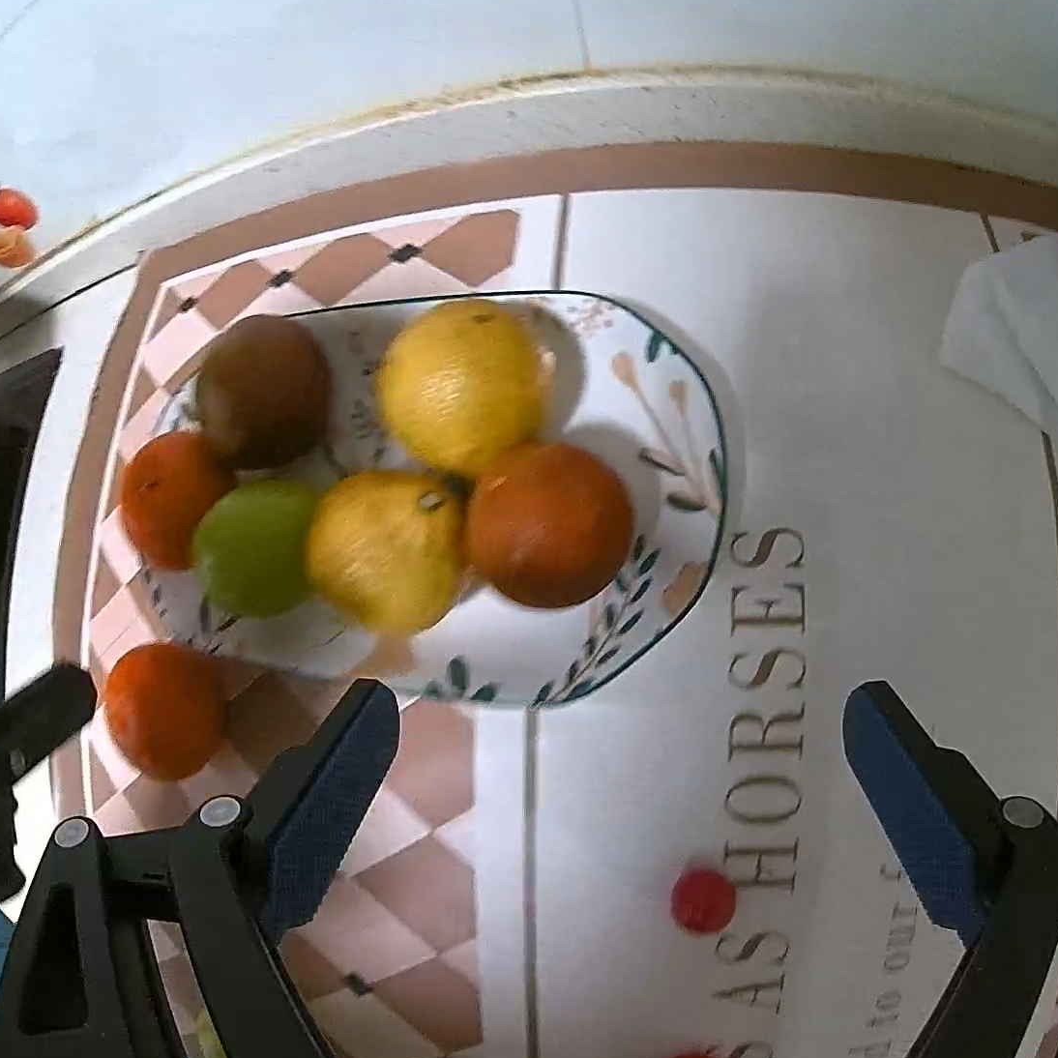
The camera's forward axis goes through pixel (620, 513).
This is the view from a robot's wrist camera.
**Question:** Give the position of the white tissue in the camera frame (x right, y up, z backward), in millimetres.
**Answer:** (197, 91, -223)

